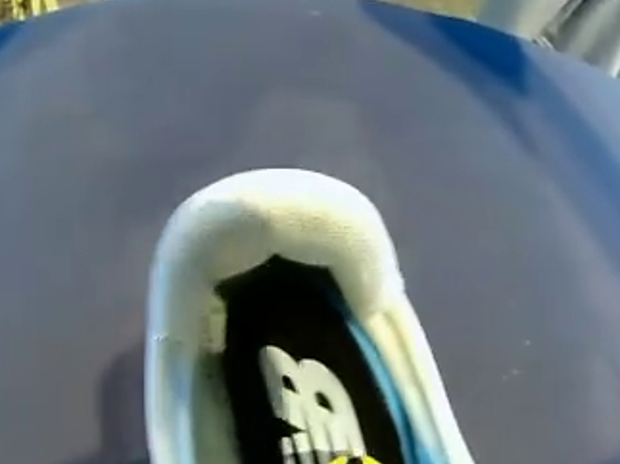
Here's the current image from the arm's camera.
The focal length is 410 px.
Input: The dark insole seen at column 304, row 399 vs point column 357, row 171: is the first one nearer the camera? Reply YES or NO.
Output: YES
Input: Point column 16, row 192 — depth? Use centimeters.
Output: 18.2 cm
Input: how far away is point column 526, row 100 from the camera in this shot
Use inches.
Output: 11.1 in
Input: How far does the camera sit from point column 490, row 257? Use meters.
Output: 0.212 m
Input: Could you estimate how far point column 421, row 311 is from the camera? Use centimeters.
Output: 19.1 cm
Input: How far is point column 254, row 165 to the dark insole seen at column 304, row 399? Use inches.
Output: 5.1 in
